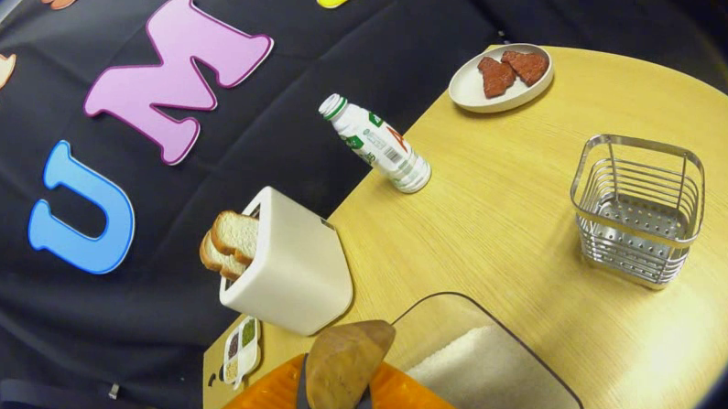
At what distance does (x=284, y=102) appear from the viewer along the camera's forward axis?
1.911 feet

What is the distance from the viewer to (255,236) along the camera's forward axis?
1.229 feet

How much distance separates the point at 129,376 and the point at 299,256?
84.0cm

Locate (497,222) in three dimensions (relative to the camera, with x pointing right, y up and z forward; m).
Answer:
(0.154, -0.021, 0.313)

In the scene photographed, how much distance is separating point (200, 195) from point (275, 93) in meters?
0.296

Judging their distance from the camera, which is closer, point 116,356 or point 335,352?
point 335,352

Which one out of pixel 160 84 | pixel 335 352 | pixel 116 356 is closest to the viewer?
pixel 335 352

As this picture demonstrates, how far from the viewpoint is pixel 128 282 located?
52.9 cm

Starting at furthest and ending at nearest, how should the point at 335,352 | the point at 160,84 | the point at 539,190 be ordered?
the point at 160,84 > the point at 539,190 > the point at 335,352

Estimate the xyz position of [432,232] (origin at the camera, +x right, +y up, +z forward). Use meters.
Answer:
(0.092, -0.042, 0.383)

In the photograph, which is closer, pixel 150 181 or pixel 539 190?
pixel 539 190

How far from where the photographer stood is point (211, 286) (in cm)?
62.4

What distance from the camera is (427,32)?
0.650m

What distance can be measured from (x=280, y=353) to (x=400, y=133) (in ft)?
1.985

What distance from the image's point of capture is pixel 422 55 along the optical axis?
0.666m

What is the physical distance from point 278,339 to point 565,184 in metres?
0.511

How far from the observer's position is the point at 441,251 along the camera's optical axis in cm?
35.1

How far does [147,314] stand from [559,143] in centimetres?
92.9

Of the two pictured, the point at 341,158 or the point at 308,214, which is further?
the point at 341,158

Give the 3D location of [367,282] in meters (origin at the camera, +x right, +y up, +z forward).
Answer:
(0.007, -0.126, 0.411)

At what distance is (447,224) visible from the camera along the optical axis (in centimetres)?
37.3

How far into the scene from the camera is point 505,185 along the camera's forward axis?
337mm

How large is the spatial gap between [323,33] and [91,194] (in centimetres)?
67.0
